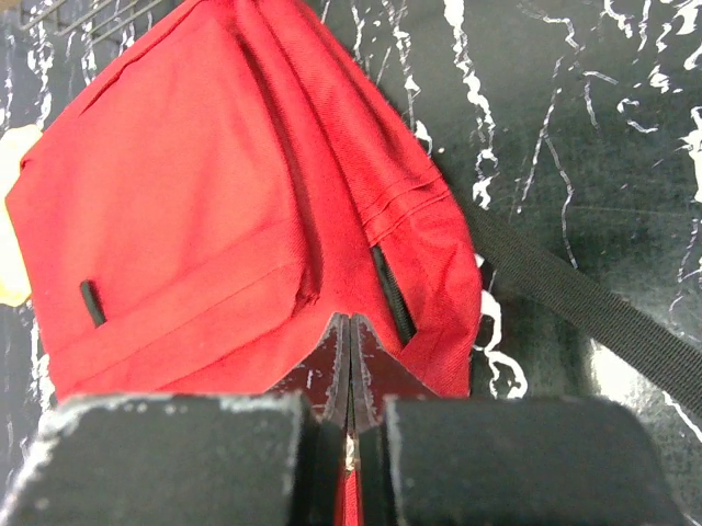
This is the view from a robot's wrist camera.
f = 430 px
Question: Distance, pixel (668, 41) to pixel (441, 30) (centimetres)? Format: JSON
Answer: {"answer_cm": 12}

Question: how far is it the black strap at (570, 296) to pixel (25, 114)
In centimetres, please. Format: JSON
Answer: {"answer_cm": 62}

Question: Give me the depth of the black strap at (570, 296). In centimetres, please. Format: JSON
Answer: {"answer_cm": 23}

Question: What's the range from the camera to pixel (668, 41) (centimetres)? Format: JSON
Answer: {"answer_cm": 21}

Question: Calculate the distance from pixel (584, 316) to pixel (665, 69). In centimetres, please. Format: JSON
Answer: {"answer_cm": 13}

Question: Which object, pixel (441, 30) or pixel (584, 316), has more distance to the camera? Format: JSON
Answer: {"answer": "pixel (441, 30)"}

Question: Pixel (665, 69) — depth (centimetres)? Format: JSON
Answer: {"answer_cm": 21}

